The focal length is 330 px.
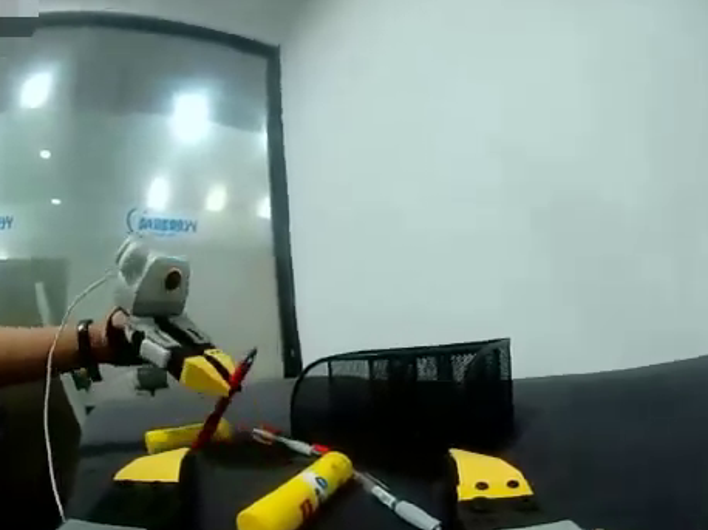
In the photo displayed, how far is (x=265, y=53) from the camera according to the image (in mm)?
1386

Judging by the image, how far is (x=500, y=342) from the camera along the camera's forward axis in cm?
29.6

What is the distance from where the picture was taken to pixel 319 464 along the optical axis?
21.2cm

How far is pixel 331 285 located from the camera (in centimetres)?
99.7

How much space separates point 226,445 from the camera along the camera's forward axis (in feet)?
1.090

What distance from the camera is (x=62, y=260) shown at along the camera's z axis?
0.685m

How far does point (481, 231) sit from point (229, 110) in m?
1.101

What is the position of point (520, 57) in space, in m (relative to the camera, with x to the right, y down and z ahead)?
(0.375, -0.470, 0.550)

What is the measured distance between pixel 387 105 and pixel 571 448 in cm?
89.1

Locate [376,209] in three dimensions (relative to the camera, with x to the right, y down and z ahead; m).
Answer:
(0.061, -0.150, 0.871)

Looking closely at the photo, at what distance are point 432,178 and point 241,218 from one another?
27.44 inches

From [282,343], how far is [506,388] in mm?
929

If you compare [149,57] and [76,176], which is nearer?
[76,176]

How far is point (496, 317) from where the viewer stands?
0.607m

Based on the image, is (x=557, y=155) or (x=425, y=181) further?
(x=425, y=181)

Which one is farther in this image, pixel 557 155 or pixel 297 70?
pixel 297 70

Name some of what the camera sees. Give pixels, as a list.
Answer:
- forearm (13, 349)

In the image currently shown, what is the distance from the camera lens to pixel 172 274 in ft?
0.978
